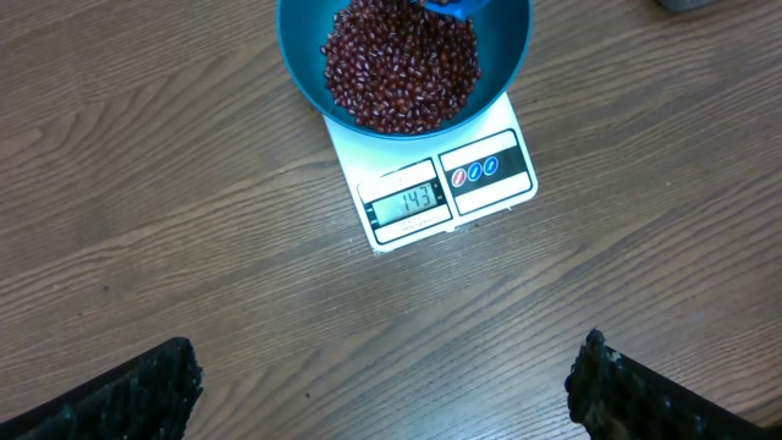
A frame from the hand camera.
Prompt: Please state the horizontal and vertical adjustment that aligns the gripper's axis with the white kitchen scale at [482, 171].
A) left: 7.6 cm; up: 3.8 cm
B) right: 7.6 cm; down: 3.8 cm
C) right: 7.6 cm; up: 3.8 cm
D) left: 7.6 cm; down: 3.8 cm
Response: B)

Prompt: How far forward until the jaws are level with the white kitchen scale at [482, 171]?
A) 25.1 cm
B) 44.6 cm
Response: A)

